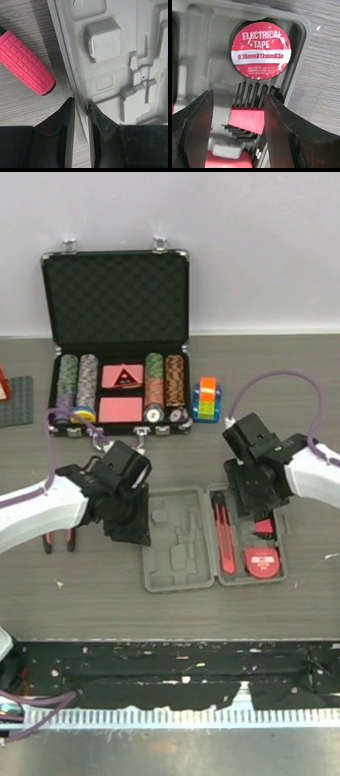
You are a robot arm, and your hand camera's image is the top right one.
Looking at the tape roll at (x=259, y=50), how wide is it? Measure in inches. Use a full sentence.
To grasp the tape roll at (x=259, y=50), the gripper must open about 1.6 inches.
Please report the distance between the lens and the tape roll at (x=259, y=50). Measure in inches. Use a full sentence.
The depth of the tape roll at (x=259, y=50) is 5.4 inches.
